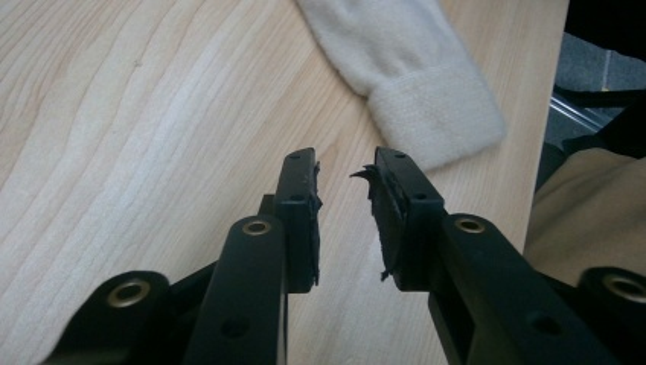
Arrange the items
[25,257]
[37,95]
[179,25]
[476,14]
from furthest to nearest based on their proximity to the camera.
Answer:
[476,14] > [179,25] > [37,95] > [25,257]

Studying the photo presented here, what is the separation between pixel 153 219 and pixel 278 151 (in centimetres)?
6.7

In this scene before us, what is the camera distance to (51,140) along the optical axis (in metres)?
0.152

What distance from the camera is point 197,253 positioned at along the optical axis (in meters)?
0.149

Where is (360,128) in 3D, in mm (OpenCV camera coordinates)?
(21, -31, 188)

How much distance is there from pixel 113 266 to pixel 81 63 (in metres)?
0.106

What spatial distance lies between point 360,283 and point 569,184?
0.604 feet

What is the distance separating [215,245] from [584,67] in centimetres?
124.6

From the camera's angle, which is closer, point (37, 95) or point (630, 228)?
point (37, 95)

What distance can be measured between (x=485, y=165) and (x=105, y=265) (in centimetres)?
20.4

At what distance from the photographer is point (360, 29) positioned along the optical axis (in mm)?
190

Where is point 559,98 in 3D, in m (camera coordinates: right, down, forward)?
(0.661, -0.237, 0.916)

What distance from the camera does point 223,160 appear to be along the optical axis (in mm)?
165

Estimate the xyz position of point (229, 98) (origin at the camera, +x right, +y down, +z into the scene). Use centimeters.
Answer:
(-5.0, -4.6, 17.8)

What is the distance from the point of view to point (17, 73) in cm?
15.9

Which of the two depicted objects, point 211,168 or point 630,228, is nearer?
point 211,168

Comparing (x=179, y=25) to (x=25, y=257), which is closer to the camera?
(x=25, y=257)

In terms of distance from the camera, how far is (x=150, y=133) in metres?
0.163

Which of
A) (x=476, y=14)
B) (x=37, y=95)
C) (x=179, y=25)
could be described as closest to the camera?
(x=37, y=95)

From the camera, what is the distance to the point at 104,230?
0.472 feet

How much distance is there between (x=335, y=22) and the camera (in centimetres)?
19.7

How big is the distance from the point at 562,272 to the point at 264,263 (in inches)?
8.18

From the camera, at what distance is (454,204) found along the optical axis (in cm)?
18.5
